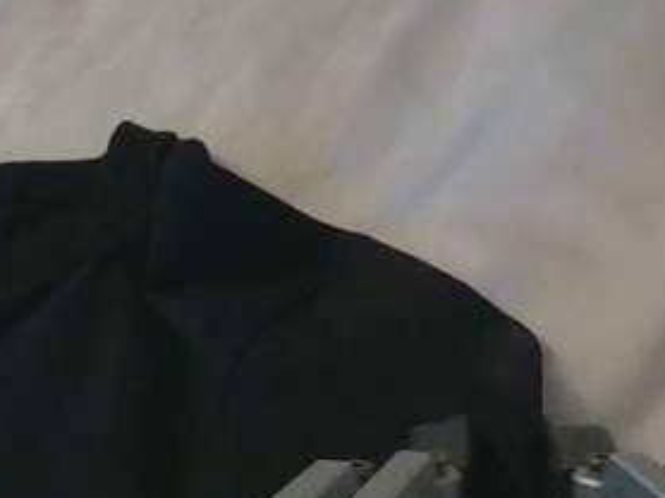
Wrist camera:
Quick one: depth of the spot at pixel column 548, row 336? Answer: 10.6 in
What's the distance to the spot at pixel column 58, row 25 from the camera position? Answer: 23.6 in
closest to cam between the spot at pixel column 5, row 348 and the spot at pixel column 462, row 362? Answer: the spot at pixel column 462, row 362
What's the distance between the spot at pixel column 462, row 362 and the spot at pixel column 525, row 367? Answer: 0.7 in
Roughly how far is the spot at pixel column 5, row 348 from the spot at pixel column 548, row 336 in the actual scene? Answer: 7.7 in
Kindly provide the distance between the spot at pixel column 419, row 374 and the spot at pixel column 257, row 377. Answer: 2.0 in
